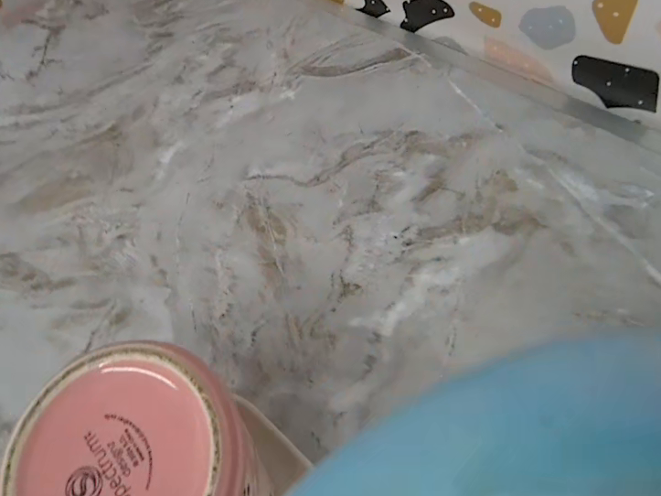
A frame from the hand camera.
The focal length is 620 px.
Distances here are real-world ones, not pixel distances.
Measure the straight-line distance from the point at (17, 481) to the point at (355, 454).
0.171 m.
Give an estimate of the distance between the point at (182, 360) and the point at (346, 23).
0.367 m.
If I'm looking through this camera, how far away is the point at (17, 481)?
0.199 m.
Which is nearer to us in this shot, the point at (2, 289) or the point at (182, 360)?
The point at (182, 360).
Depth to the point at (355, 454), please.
0.075 m.
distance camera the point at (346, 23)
0.509 m.
